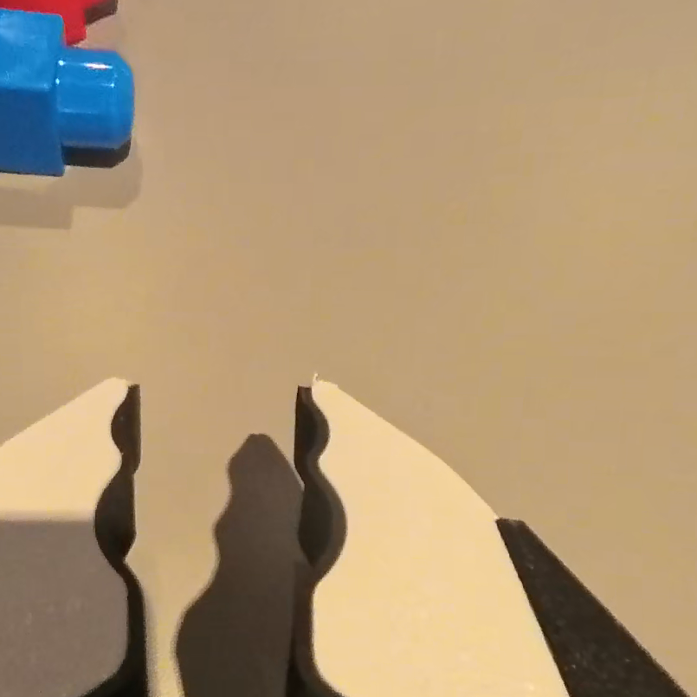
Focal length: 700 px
Between the point at column 109, row 285 and the point at column 441, row 163, which is further from where the shot was taken? Tell me briefly.
Probably the point at column 441, row 163.
What's the z-distance of the point at column 194, row 323 from the camera? Tell me briefly.
The point at column 194, row 323 sits about 0.193 metres away.
Calculate the distance from the point at column 194, row 323 to the point at column 376, row 289. Tell me briefly.
Roughly 0.056 metres.
Distance from the point at column 356, row 449 to the point at column 502, row 449? Tell me briefly.
Looks like 0.100 metres.
how far away is the point at column 409, row 263 from the camera in this shot
Tell me briefly.
Roughly 0.224 metres.
Find the depth of the point at column 356, row 449. Tell me briefly.
I'd estimate 0.105 metres.
Can you tell how far the point at column 502, row 449 is from the camera? Tell me briefly.
It's 0.197 metres away.
